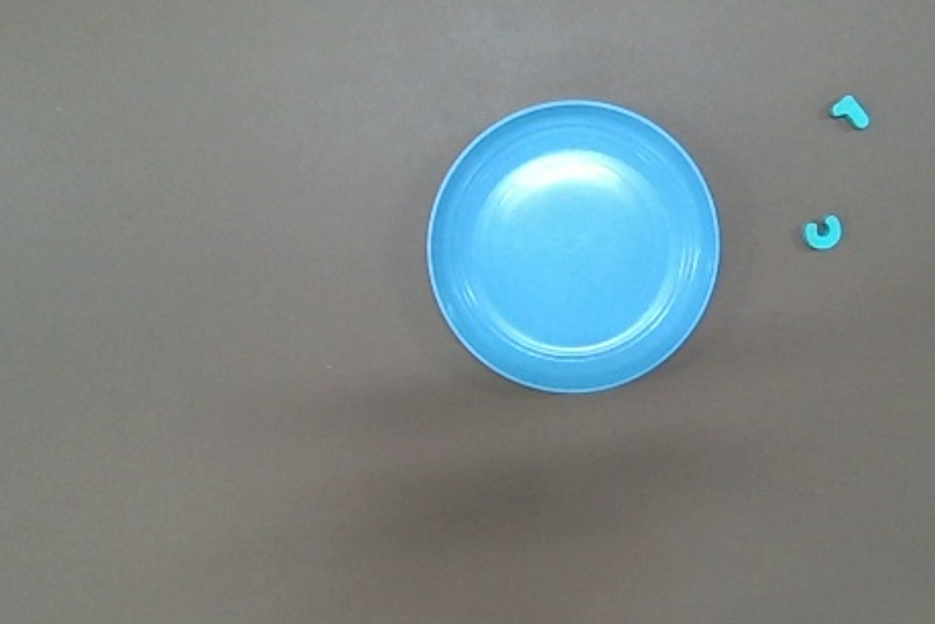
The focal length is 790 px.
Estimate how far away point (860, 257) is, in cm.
55.6
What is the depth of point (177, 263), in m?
0.558
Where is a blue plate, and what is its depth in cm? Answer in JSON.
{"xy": [574, 248], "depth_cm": 54.8}
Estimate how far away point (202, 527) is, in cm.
59.5
